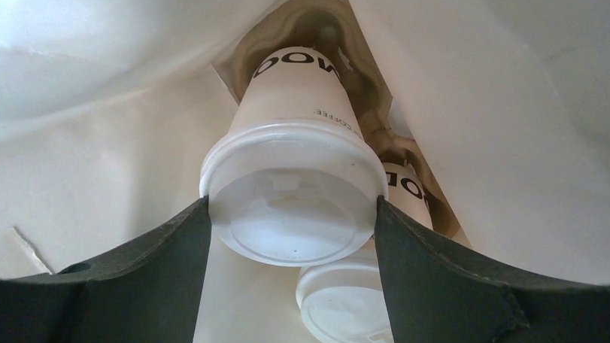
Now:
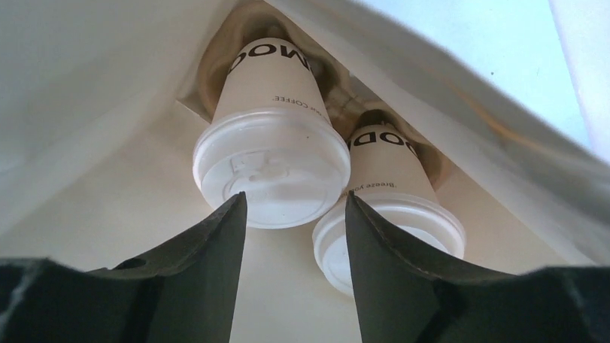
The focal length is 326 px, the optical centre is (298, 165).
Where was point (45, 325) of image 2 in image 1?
on the gripper
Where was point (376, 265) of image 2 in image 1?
on the gripper
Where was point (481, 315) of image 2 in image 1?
on the gripper
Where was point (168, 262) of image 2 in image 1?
on the gripper
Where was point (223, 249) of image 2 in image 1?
on the gripper
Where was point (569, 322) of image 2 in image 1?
on the gripper
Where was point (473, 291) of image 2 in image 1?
on the gripper
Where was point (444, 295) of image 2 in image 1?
on the gripper
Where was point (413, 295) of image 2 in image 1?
on the gripper
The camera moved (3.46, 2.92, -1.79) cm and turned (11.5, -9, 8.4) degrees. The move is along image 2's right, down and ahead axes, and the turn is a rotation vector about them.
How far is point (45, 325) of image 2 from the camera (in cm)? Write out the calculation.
In image 1: it moves with the camera, so can't triangulate
Depth ≈ 3.5 cm
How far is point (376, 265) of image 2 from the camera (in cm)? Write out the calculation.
In image 1: it moves with the camera, so can't triangulate
Depth ≈ 9.3 cm
